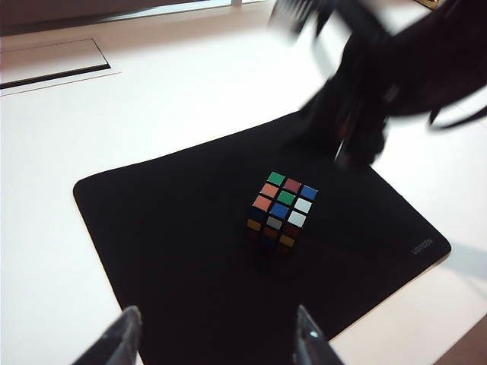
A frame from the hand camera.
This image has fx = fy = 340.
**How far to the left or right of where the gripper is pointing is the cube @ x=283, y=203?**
Looks like 4.1 cm right.

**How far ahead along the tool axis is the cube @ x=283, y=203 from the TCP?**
Roughly 23.7 cm.

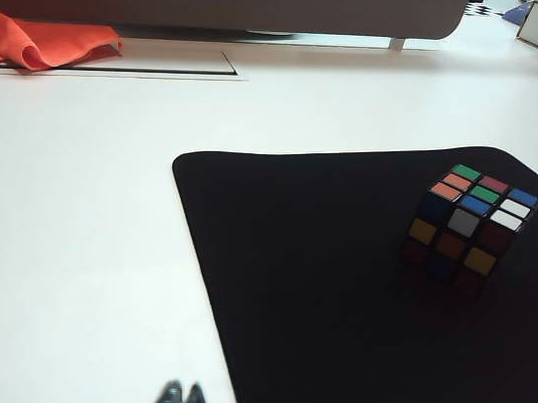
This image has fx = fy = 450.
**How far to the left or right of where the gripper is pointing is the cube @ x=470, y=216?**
Looks like 15.7 cm right.

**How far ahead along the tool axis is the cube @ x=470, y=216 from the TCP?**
Roughly 18.3 cm.

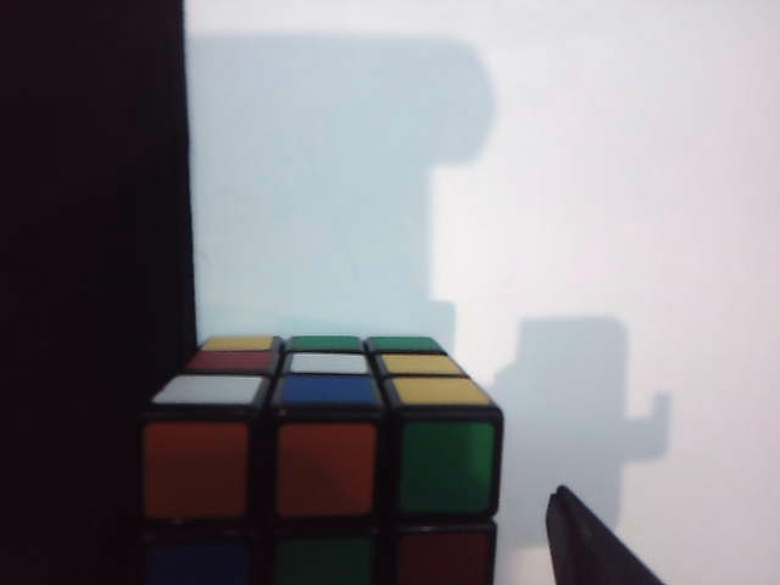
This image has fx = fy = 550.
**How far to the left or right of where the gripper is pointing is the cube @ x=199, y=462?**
Looks like 2.0 cm left.

